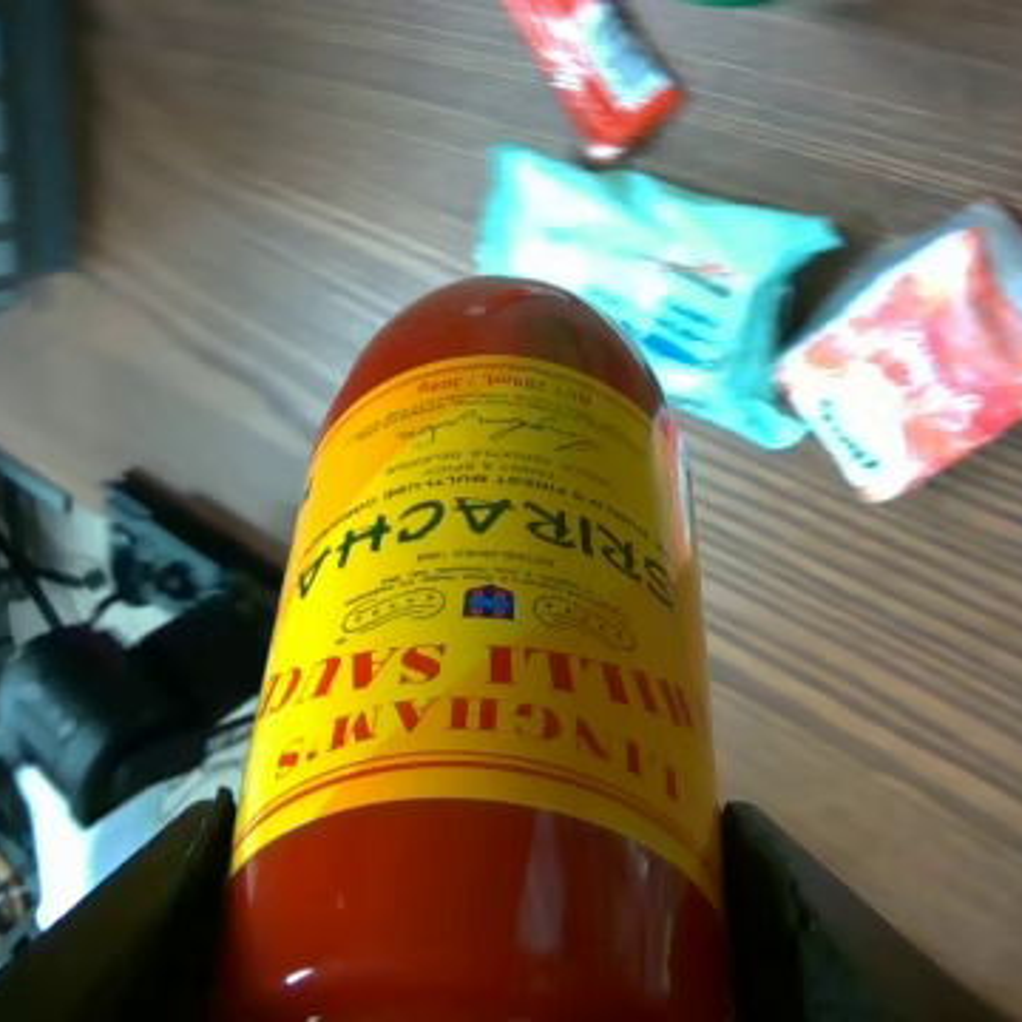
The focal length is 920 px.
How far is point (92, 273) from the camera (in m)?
0.53
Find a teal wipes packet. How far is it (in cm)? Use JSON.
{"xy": [677, 259], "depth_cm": 28.6}
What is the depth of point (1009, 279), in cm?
23.9
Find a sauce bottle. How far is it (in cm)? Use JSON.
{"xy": [475, 838], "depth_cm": 7.2}
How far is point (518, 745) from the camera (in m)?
0.08
